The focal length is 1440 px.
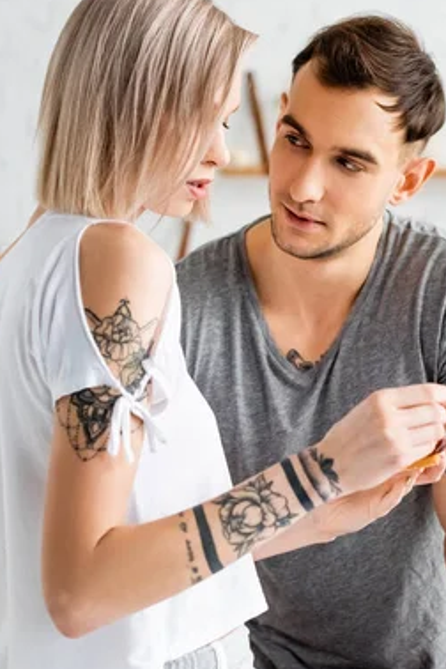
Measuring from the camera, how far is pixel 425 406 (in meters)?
1.48

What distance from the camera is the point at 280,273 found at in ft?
7.02

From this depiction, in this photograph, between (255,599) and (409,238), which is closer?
(255,599)

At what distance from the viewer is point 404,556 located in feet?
6.76

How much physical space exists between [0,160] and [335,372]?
218cm

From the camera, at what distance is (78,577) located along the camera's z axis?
1.35 meters

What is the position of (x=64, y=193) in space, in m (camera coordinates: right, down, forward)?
(-0.16, -0.14, 1.46)

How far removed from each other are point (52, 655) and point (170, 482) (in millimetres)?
215

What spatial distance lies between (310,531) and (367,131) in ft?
1.95

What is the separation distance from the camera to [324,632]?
2.08 m

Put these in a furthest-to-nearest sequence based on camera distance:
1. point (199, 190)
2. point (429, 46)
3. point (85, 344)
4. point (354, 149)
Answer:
1. point (429, 46)
2. point (354, 149)
3. point (199, 190)
4. point (85, 344)

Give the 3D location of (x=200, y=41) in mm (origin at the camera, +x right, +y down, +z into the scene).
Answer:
(-22, -296, 1463)

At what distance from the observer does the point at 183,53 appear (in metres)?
1.46

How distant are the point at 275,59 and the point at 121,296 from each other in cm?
268

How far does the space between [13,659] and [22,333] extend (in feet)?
1.16

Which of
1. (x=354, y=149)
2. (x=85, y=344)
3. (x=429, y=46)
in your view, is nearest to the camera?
(x=85, y=344)

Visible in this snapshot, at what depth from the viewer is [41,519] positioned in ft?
4.82

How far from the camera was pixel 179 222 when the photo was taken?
400 cm

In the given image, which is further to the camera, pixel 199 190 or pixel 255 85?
pixel 255 85

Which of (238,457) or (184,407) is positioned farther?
(238,457)

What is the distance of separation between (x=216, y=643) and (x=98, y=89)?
597 mm

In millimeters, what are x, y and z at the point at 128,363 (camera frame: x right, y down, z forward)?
(-90, 28, 1377)

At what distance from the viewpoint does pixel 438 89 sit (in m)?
2.12
